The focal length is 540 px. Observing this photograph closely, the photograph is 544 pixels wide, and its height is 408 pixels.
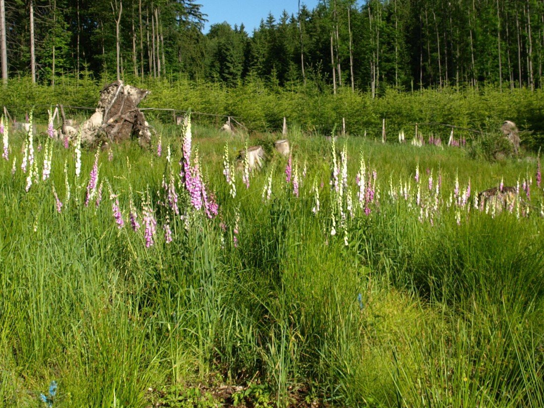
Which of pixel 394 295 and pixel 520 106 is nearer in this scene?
pixel 394 295

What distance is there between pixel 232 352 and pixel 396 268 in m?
1.90

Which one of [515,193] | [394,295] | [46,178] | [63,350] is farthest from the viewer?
[515,193]

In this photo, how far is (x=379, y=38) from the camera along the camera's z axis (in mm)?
60049

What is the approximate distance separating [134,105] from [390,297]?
869 centimetres

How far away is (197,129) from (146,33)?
1720 inches

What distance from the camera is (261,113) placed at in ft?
75.3

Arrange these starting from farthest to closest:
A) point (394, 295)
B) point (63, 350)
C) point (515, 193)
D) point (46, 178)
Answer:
point (515, 193)
point (46, 178)
point (394, 295)
point (63, 350)

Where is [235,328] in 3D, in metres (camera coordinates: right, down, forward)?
(-0.25, 0.87, 3.95)

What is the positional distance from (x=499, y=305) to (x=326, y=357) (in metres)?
1.53

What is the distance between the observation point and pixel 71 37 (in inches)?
2276

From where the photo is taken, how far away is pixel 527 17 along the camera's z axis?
181 ft

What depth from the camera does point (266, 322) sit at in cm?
414

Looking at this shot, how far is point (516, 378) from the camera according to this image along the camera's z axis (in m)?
2.98

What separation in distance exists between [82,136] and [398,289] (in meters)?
8.08

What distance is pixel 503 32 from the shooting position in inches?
2416

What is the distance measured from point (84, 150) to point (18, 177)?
13.0ft

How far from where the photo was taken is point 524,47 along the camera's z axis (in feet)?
198

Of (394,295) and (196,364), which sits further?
(394,295)

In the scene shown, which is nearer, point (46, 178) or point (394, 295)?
point (394, 295)

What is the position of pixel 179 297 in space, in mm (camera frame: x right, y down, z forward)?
(-646, 647, 3965)

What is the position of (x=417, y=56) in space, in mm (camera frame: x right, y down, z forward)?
(18941, -19237, 67421)

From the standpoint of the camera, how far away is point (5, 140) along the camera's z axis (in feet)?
22.1
